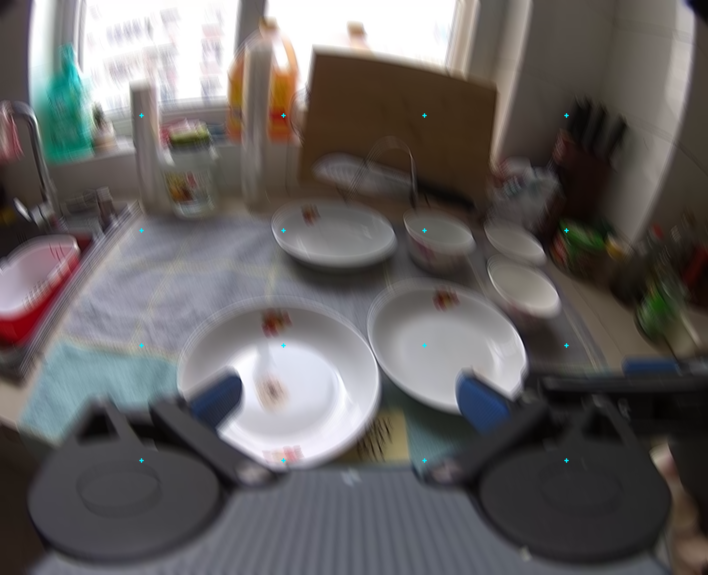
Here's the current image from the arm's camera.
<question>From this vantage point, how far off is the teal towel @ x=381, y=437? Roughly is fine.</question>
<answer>About 28 centimetres from the camera.</answer>
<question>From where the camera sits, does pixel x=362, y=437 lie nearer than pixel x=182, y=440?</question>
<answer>nope</answer>
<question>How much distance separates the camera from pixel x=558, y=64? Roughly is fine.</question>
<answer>48 centimetres, roughly.</answer>
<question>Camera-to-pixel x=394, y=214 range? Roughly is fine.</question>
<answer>Its depth is about 61 centimetres.</answer>
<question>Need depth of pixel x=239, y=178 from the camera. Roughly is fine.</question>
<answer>Depth: 62 centimetres.</answer>
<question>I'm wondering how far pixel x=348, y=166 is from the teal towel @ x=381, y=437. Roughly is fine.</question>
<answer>Around 44 centimetres.</answer>
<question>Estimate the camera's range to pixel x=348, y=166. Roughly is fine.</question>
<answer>It's roughly 54 centimetres from the lens.</answer>
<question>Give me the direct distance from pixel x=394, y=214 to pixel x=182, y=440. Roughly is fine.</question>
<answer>It's about 59 centimetres.</answer>
